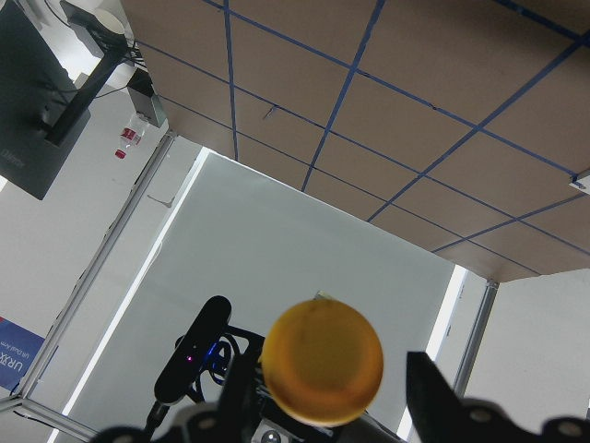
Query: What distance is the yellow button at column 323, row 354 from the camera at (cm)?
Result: 16.8 cm.
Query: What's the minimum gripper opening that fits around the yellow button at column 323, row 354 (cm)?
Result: 4.8 cm.
